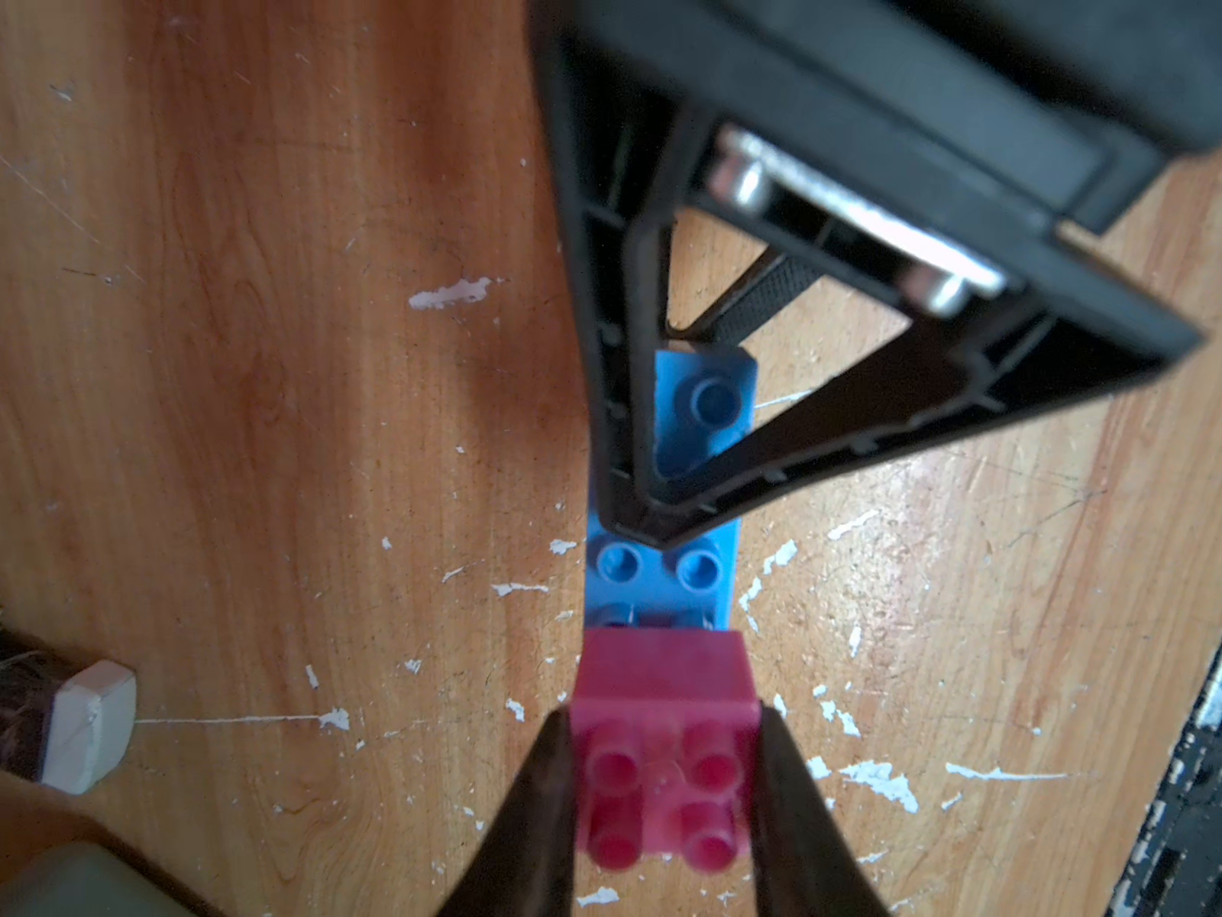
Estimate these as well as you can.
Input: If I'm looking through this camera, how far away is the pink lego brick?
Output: 8.3 cm
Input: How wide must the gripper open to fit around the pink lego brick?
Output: 3.0 cm
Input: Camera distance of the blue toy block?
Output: 10.3 cm
